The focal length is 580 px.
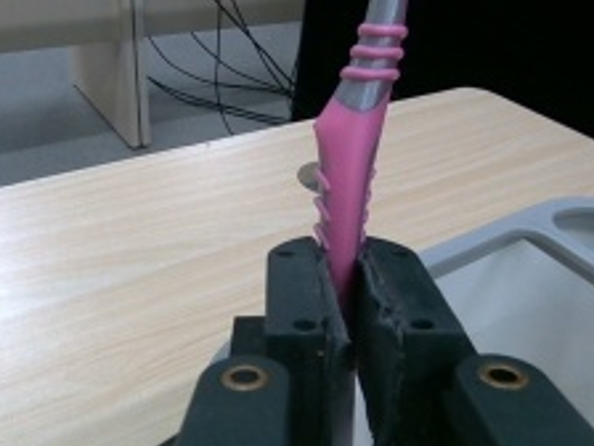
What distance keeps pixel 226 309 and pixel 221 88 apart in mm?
1941

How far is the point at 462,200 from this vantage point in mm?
404

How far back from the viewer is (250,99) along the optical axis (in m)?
2.10

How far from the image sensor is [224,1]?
1.68 m

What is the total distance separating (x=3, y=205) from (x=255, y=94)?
6.129 ft

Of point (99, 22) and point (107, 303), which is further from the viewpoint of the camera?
point (99, 22)

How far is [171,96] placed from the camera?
6.878ft

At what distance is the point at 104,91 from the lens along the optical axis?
1.85 meters

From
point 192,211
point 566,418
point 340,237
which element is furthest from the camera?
point 192,211

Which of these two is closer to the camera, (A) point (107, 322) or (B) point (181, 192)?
(A) point (107, 322)

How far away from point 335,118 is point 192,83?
2.11m

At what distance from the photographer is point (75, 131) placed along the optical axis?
1.85 m

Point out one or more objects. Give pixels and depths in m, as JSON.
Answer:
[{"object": "toothbrush", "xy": [354, 149], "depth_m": 0.094}]

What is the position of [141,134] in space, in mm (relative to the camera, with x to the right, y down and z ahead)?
(-479, -273, 1780)

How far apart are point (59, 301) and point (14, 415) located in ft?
0.22

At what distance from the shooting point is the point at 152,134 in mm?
1862

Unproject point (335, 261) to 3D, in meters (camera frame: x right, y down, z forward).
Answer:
(0.007, 0.007, 0.103)

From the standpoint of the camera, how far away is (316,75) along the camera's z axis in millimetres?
1723
